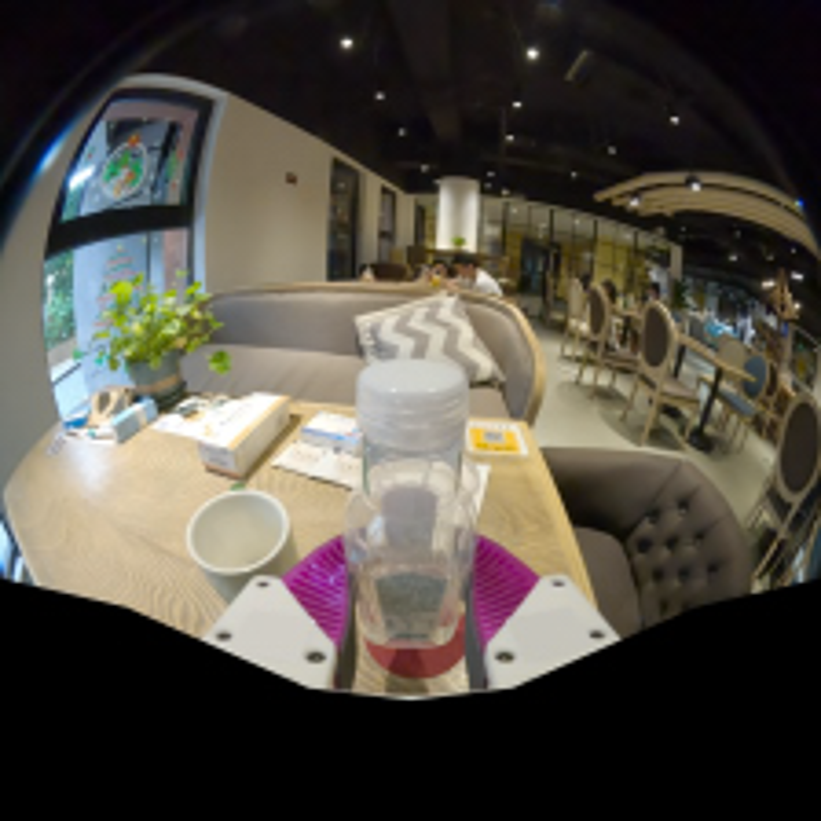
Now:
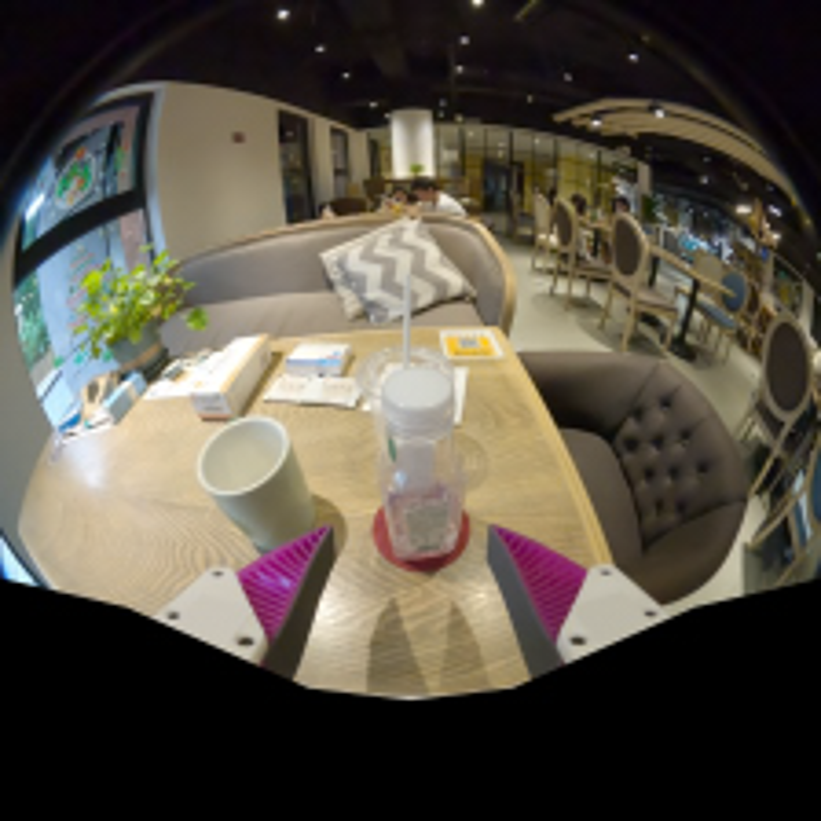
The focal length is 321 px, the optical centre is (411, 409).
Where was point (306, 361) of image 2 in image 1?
[323, 432]
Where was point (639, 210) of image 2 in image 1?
[669, 296]
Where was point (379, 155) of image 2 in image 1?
[424, 223]
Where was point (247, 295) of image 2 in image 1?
[277, 344]
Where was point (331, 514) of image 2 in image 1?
hidden
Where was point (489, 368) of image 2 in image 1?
[512, 466]
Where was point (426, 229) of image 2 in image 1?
[463, 307]
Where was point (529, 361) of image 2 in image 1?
[551, 457]
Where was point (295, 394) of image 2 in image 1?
[306, 465]
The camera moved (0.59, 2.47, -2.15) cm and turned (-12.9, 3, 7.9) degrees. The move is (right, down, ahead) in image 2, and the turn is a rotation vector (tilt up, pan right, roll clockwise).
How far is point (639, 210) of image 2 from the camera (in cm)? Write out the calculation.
Same point in image 1: (669, 296)
Lens distortion: too large to triangulate
Depth by eye: about 387.4 cm
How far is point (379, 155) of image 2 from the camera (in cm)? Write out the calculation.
Same point in image 1: (424, 223)
Lens distortion: too large to triangulate
Depth by eye: about 472.0 cm
